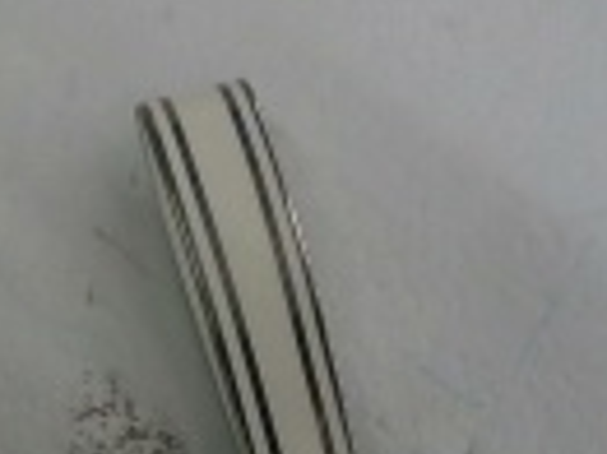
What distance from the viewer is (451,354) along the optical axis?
0.166 meters

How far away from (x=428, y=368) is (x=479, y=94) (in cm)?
5.0

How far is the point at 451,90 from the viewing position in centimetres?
18.4

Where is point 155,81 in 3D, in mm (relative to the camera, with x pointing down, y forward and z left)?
(-26, 174, 26)

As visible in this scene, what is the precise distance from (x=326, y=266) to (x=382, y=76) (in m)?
0.038

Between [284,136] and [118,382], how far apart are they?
0.051 meters

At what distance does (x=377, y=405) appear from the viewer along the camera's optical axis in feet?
0.527

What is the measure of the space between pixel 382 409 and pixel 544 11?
81 millimetres

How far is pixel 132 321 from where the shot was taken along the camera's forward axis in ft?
0.521

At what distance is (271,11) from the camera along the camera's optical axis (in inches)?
7.21

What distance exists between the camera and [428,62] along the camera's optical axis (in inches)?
7.28

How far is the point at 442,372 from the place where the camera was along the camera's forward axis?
164 mm

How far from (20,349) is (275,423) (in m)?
0.042

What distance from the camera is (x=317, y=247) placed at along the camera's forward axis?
16.8 cm

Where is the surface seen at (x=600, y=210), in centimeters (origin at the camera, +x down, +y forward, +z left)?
(-0.3, 18.0, -4.8)

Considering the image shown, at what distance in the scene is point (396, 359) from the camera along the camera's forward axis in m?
0.164

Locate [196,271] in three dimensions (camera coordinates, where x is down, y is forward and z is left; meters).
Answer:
(0.006, 0.144, 0.016)
